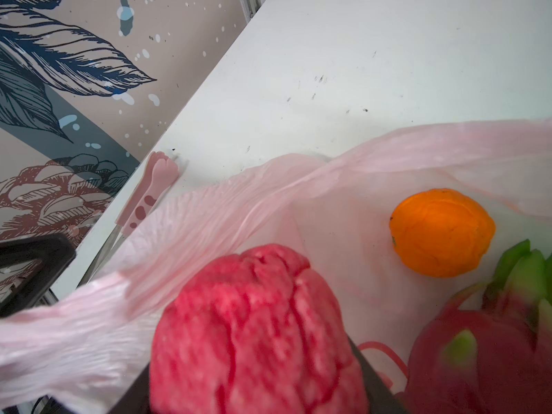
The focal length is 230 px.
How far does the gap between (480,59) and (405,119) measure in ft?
0.436

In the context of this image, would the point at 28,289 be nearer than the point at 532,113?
Yes

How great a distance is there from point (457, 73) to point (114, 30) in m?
0.529

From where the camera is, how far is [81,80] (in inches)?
13.75

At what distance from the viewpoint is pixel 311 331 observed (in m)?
0.066

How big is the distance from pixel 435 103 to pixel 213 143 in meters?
0.324

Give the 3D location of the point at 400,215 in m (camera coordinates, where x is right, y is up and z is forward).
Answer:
(0.112, -0.007, 0.222)

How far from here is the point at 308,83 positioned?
393 millimetres

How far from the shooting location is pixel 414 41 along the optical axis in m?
0.377

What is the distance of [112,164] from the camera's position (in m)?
0.434

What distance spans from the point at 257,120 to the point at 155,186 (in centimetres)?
19.1

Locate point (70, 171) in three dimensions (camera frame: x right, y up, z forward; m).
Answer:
(-0.360, 0.058, 0.378)

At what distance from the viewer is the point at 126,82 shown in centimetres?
40.6

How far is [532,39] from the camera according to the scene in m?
0.330

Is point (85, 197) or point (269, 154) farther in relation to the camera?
point (85, 197)

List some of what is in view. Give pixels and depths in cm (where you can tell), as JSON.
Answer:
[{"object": "orange fruit", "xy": [441, 232], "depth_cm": 19.9}, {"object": "red round fruit", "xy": [251, 314]}, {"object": "dragon fruit", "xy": [501, 357]}]

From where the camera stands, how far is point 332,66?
1.302 ft

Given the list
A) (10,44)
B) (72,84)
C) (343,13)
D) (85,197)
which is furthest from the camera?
(343,13)
